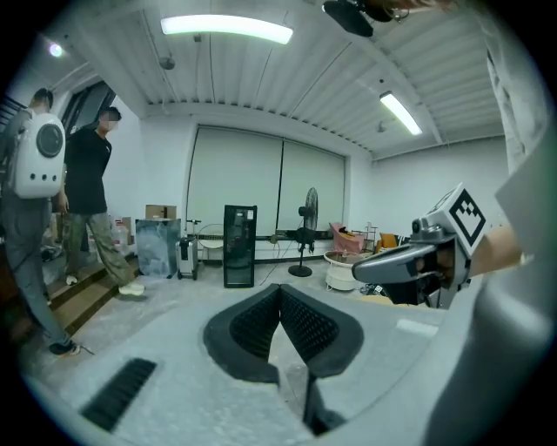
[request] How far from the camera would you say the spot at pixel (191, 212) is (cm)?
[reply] 217.0cm.
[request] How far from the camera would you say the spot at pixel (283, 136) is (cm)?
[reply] 259.6cm.
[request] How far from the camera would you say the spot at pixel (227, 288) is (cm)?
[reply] 153.2cm.
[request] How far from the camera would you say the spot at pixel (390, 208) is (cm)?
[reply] 285.3cm.
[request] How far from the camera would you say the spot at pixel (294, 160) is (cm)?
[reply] 278.4cm.
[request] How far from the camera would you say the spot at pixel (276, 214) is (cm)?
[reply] 274.7cm.
